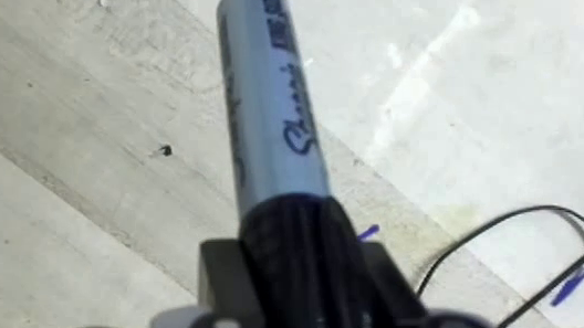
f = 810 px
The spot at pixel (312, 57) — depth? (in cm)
35.6

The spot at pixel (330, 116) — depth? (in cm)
36.1

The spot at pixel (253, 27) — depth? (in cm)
20.8

